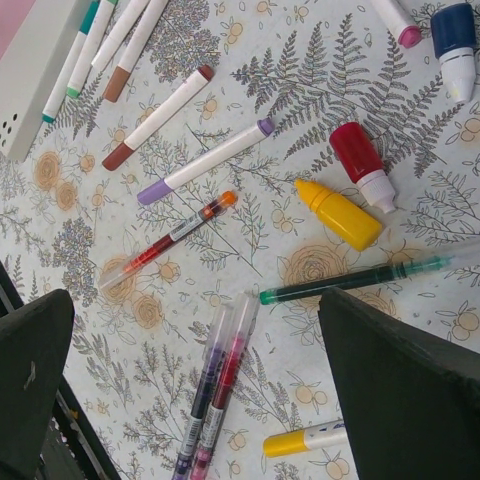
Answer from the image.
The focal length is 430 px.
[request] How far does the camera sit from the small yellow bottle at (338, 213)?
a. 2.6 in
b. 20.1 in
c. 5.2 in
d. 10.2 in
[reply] d. 10.2 in
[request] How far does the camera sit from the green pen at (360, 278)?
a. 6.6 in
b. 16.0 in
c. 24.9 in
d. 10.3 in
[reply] d. 10.3 in
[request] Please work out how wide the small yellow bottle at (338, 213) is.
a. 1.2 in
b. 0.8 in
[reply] b. 0.8 in
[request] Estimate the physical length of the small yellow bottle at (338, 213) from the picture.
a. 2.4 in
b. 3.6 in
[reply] a. 2.4 in
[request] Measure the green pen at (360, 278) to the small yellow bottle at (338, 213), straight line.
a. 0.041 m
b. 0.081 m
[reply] a. 0.041 m
